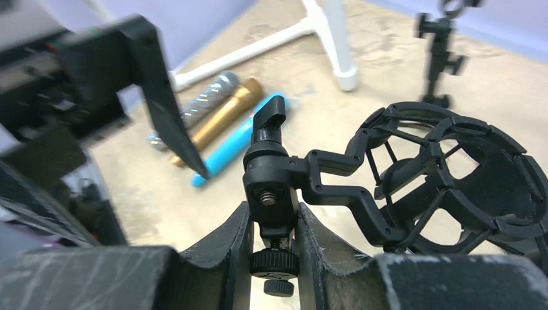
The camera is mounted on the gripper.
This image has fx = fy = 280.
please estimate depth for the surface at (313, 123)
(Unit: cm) 51.3
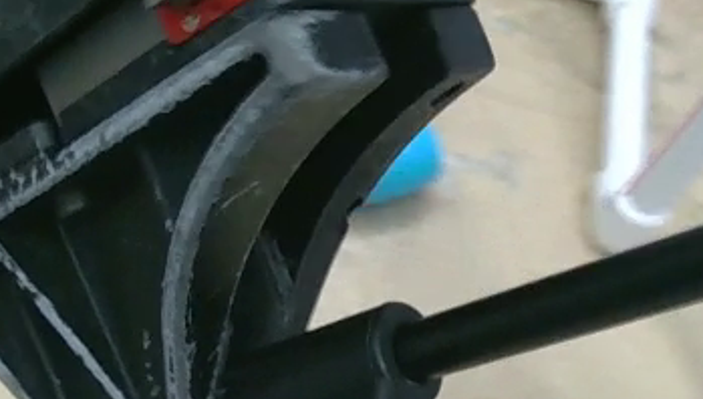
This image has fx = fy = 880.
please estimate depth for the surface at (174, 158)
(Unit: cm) 13.5
